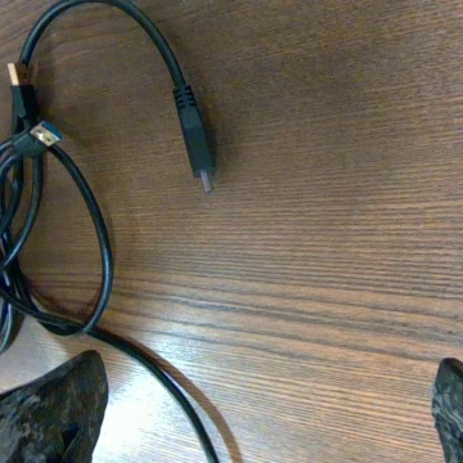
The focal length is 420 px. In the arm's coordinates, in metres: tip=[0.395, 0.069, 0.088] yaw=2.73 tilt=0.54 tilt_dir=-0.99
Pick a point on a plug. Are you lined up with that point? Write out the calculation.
Plug: pixel (194, 133)
Going straight down, the gripper lands at: (375, 280)
Offset right in the picture ≈ -0.085 m
Offset up in the picture ≈ 0.064 m
Picture right, in the arm's axes = (cos(yaw), sin(yaw)) = (cos(2.73), sin(2.73)) = (-0.916, 0.400)
Picture up, in the arm's axes = (-sin(yaw), cos(yaw)) = (-0.400, -0.916)
Move = offset right · picture right + offset up · picture up = -0.085 · (-0.916, 0.400) + 0.064 · (-0.400, -0.916) = (0.052, -0.093) m
New position = tip + move = (0.395, 0.069) + (0.052, -0.093) = (0.447, -0.024) m
Distance to move = √(0.052² + (-0.093)²) = 0.107 m
Lined up (within 0.02 m)? 0.107 ≥ 0.02, so no
